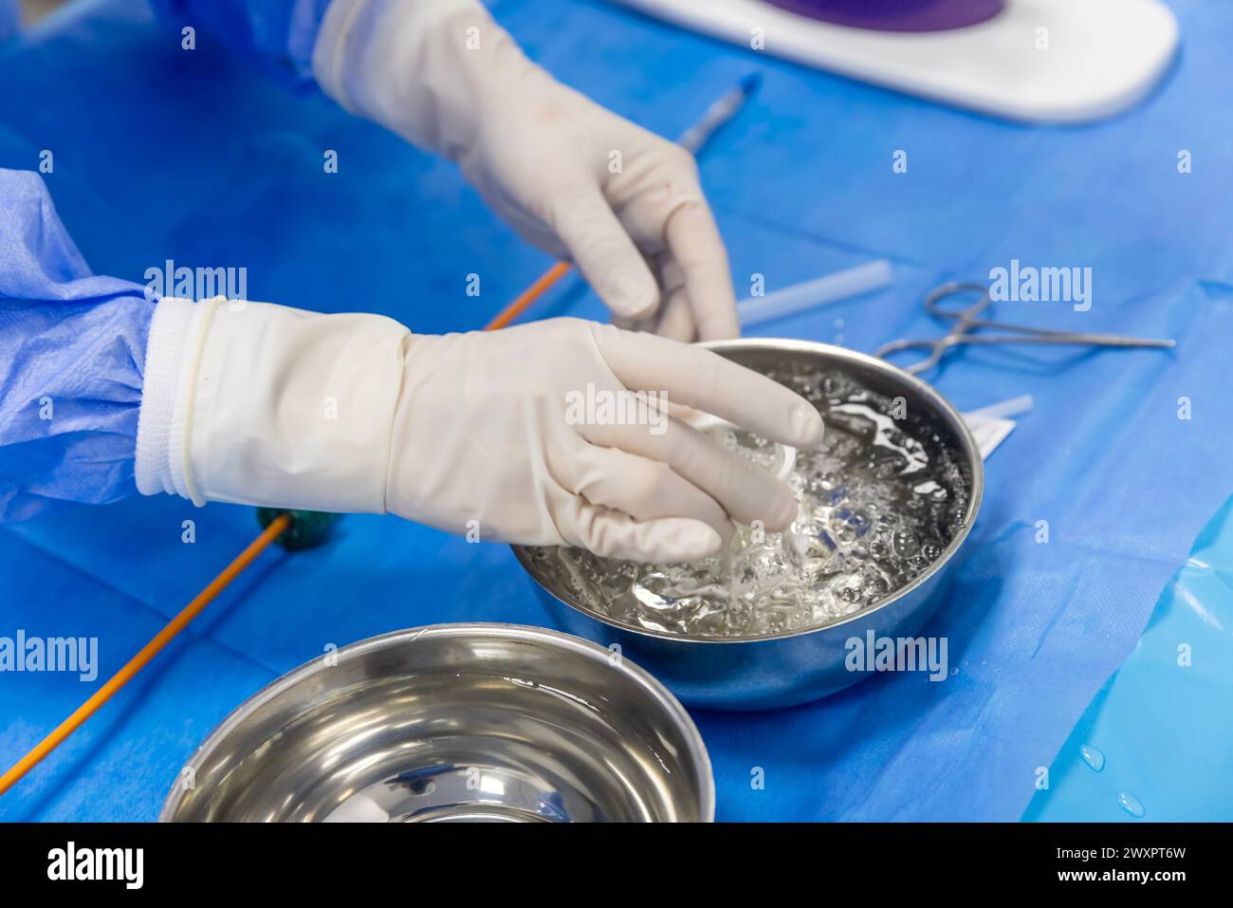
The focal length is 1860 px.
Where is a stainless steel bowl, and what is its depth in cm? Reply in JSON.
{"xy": [455, 738], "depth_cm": 68.2}
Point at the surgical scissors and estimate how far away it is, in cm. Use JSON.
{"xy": [1014, 336], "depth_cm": 84.2}
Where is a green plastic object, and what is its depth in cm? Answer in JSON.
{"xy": [300, 527], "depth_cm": 78.1}
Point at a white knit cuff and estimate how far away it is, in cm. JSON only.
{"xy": [168, 397], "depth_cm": 66.5}
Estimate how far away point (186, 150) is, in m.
0.932
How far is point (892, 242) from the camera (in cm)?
90.8
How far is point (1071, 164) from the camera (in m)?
0.942
